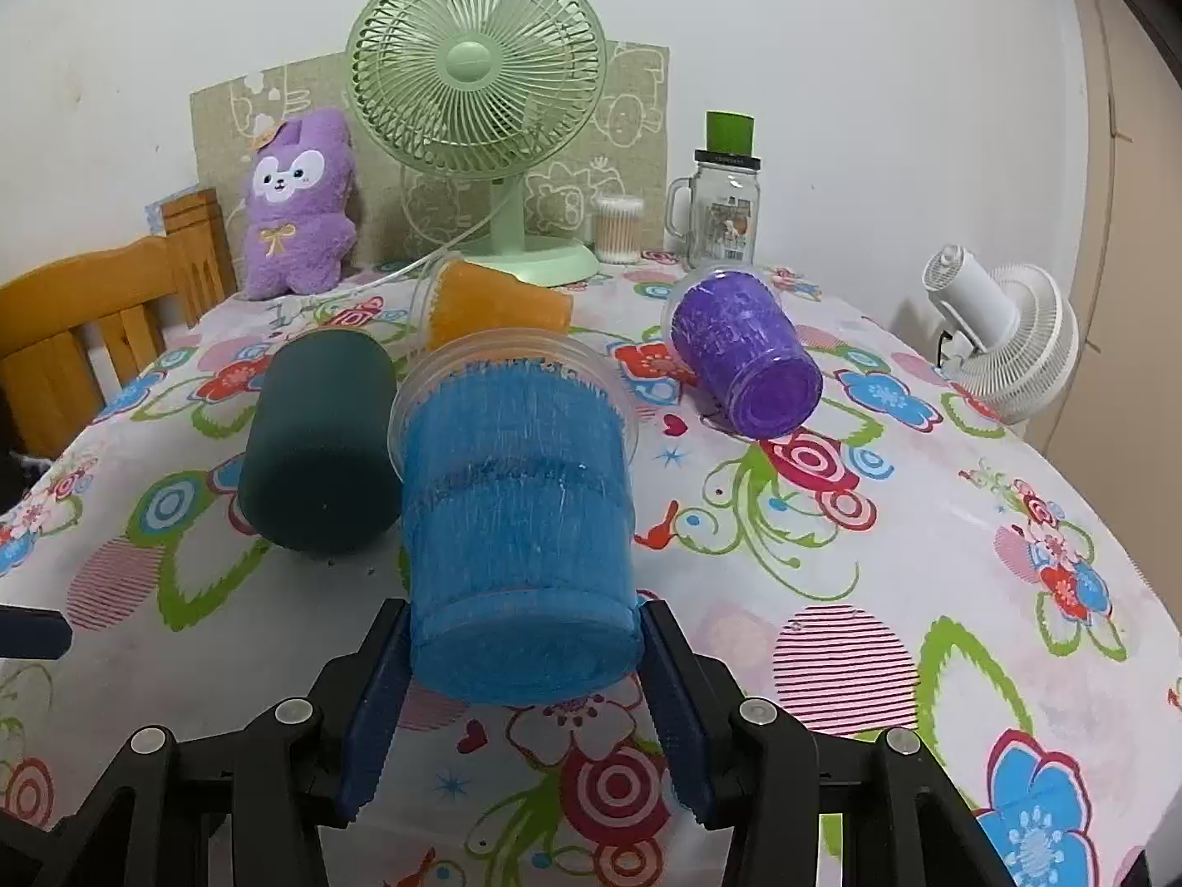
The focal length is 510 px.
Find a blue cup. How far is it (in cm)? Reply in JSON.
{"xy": [517, 529], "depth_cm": 10.4}
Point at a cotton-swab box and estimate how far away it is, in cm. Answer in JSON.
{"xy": [618, 229], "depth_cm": 51.4}
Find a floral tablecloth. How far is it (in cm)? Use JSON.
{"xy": [861, 579], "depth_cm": 16.4}
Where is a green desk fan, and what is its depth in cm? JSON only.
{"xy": [479, 87], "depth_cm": 30.8}
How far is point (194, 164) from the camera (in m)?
0.460
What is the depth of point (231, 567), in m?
0.180
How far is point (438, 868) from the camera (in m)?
0.098
